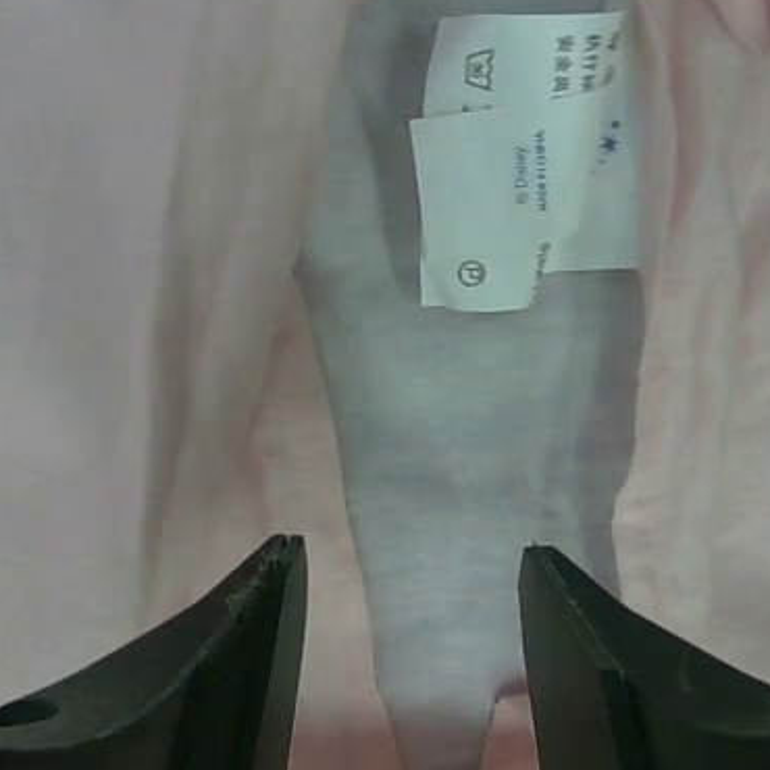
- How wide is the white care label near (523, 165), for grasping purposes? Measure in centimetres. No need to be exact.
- 4 centimetres
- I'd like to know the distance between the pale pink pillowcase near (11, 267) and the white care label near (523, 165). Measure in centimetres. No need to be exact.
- 10 centimetres
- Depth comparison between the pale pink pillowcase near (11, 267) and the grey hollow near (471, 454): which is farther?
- the grey hollow
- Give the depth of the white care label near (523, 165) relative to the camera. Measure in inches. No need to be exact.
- 6 inches
